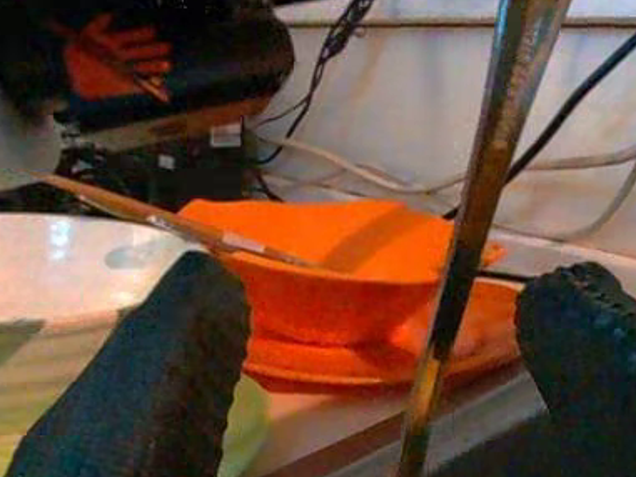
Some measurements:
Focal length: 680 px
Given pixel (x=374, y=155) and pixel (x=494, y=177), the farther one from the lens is pixel (x=374, y=155).
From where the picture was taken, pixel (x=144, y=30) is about 8 cm away.
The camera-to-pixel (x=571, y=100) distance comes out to 40 cm.
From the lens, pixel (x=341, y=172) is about 65 cm away.
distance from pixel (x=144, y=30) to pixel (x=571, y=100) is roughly 37 cm
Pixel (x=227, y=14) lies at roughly 8 cm from the camera.
